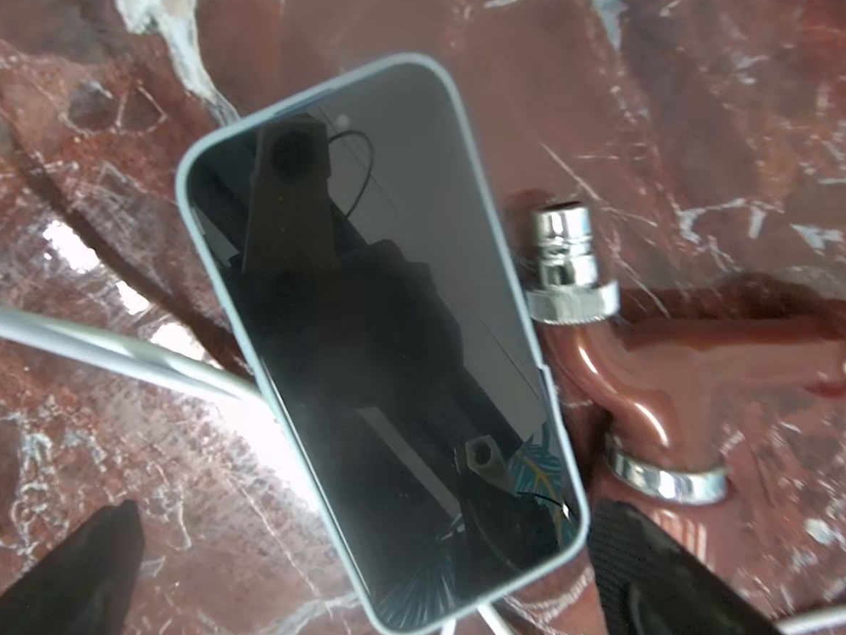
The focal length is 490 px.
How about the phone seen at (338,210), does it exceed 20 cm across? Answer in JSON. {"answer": false}
